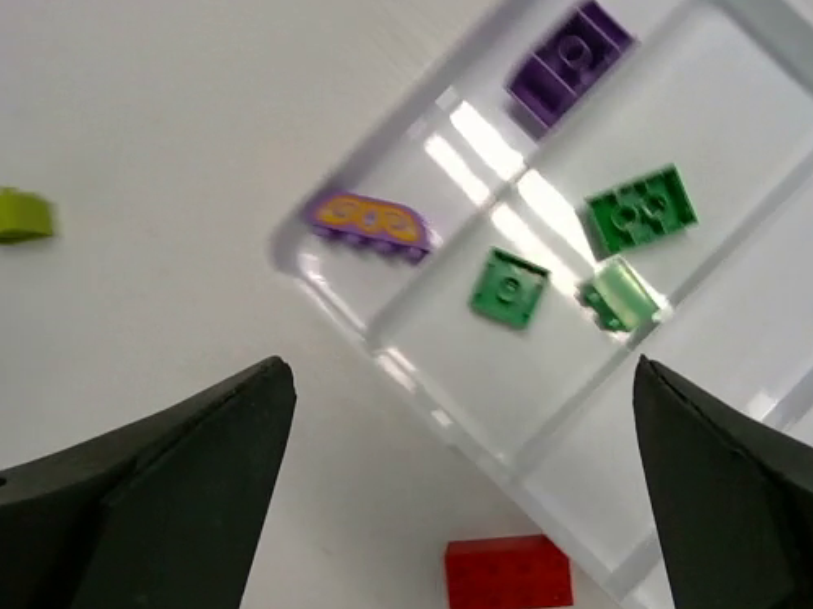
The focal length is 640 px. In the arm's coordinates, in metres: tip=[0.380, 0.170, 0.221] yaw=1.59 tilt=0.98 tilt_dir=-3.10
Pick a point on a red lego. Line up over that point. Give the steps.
Red lego: at (500, 573)
Going straight down, the gripper lands at: (488, 368)
Offset right in the picture ≈ 0.007 m
Offset up in the picture ≈ -0.104 m
Picture right, in the arm's axes = (cos(yaw), sin(yaw)) = (cos(1.59), sin(1.59)) = (-0.019, 1.000)
Picture up, in the arm's axes = (-sin(yaw), cos(yaw)) = (-1.000, -0.019)
Move = offset right × picture right + offset up × picture up = 0.007 × (-0.019, 1.000) + (-0.104) × (-1.000, -0.019) = (0.104, 0.009) m
Goal = tip + move = (0.380, 0.170) + (0.104, 0.009) = (0.484, 0.179) m
Distance to move = √(0.104² + 0.009²) = 0.104 m
Lined up before the move (within 0.02 m)? 0.104 ≥ 0.02, so no
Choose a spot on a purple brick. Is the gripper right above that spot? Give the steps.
Purple brick: at (588, 41)
Going straight down, the gripper lands at: (488, 368)
Offset right in the picture ≈ 0.048 m
Offset up in the picture ≈ 0.158 m
Picture right, in the arm's axes = (cos(yaw), sin(yaw)) = (cos(1.59), sin(1.59)) = (-0.019, 1.000)
Picture up, in the arm's axes = (-sin(yaw), cos(yaw)) = (-1.000, -0.019)
Move = offset right × picture right + offset up × picture up = 0.048 × (-0.019, 1.000) + 0.158 × (-1.000, -0.019) = (-0.159, 0.045) m
Goal = tip + move = (0.380, 0.170) + (-0.159, 0.045) = (0.221, 0.215) m
Distance to move = √((-0.159)² + 0.045²) = 0.165 m
Lined up (within 0.02 m)? 0.165 ≥ 0.02, so no
